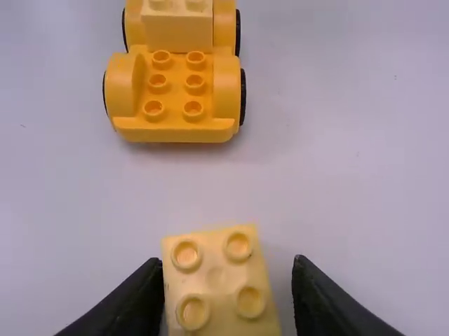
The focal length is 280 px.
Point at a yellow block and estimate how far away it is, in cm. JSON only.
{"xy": [165, 97], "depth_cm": 12.2}
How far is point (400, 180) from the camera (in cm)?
12.9
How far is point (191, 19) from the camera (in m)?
0.123
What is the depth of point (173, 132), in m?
0.116
